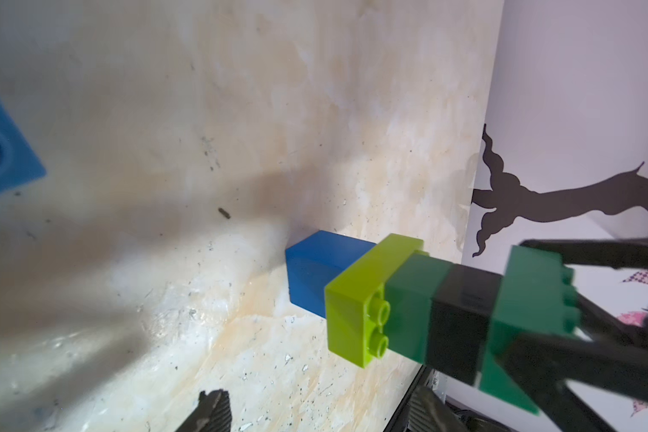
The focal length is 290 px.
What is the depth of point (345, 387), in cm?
24.7
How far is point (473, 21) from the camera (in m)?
0.338
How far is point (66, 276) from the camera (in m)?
0.079
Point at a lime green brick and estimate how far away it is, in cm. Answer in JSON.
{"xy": [358, 309], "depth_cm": 10.9}
